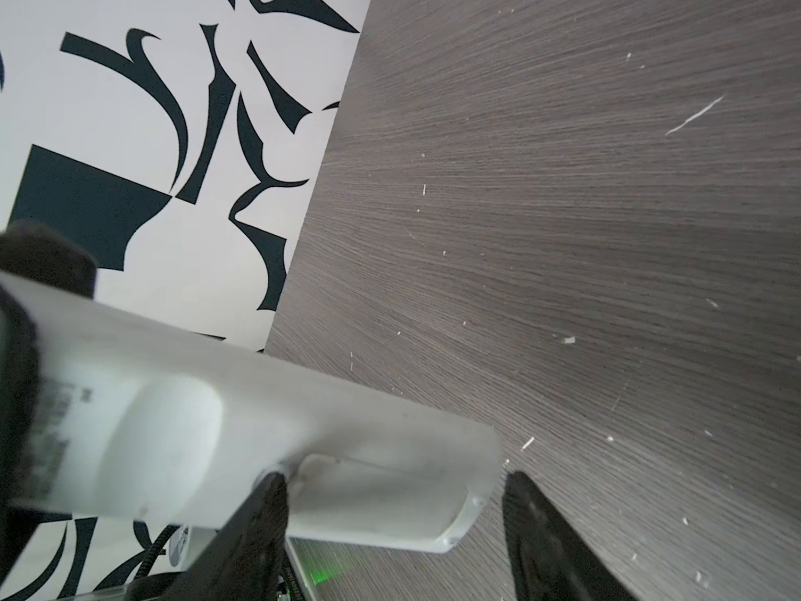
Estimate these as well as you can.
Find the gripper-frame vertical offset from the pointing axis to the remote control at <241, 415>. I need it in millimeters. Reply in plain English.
21mm up relative to the gripper axis.
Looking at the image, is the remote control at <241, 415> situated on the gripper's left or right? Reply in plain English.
Hmm, left.
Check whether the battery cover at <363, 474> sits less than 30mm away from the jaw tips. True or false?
true
